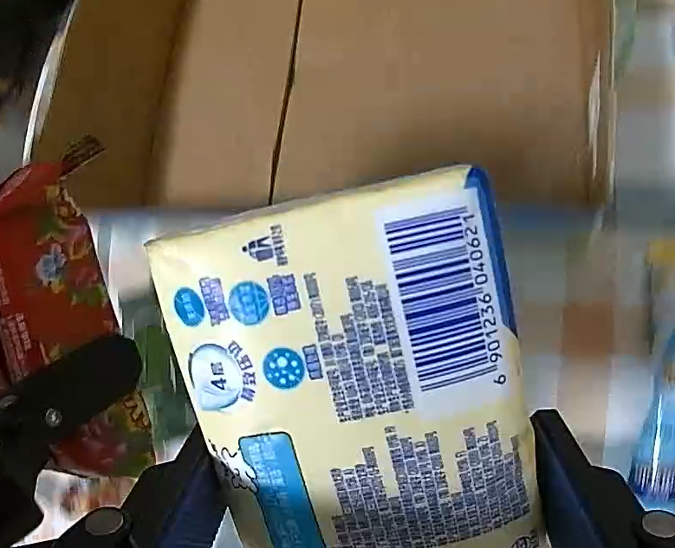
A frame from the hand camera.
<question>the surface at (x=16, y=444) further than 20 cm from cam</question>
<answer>No.</answer>
